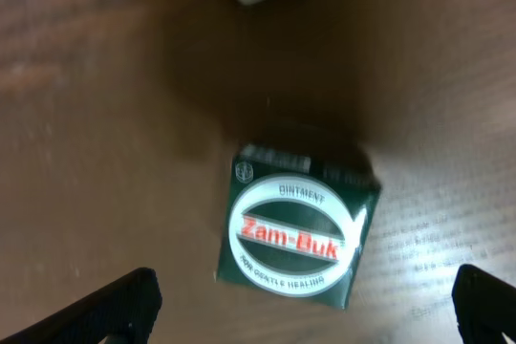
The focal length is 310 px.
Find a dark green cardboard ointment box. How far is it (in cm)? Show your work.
Location: (303, 201)
Edge pixels: (228, 208), (363, 242)
Span in pixels = sqrt((363 - 228)^2 + (242 - 208)^2) = 139 px
Real span: about 6.0 cm
Distance = focal length * real span / span in pixels = 310 * 6.0 / 139 = 13.4 cm
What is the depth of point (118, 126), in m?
0.159
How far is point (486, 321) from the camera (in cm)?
7.9
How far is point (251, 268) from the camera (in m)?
0.141
